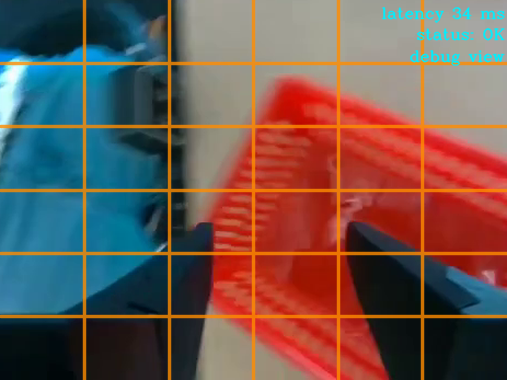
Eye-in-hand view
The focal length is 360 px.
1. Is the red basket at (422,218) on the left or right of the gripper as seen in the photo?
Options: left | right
right
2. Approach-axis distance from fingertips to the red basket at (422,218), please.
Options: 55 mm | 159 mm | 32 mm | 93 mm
93 mm
